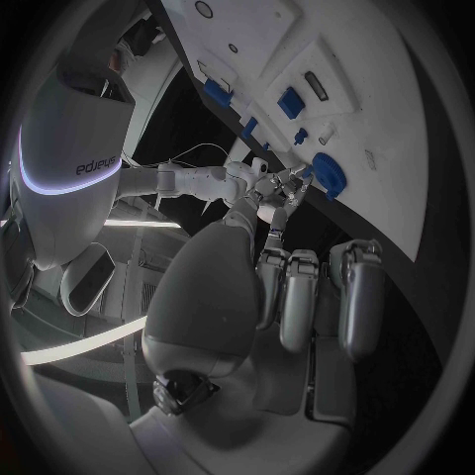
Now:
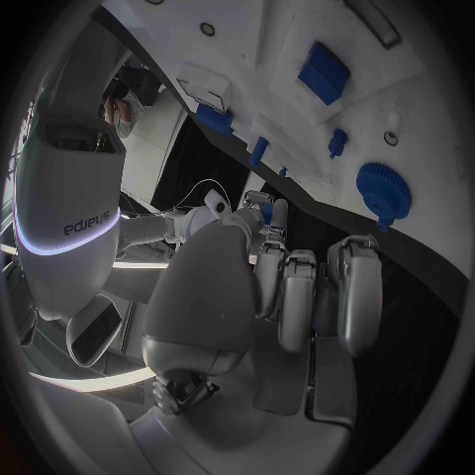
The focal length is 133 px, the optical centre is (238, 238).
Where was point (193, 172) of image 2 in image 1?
[179, 129]
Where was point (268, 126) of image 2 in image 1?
[259, 112]
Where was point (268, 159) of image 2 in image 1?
[256, 134]
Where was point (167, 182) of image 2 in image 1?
[151, 136]
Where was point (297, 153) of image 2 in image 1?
[277, 135]
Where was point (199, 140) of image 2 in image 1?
[189, 97]
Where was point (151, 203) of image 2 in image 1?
[133, 156]
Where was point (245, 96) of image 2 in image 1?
[247, 88]
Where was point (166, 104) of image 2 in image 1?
[158, 56]
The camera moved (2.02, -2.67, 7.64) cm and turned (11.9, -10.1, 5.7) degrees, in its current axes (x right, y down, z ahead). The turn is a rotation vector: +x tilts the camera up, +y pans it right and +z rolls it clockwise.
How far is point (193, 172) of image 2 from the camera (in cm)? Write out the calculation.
In image 1: (179, 129)
Lens distortion: too large to triangulate
Depth ≈ 153.5 cm
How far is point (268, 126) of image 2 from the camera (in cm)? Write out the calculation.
In image 1: (259, 112)
Lens distortion: too large to triangulate
Depth ≈ 14.9 cm
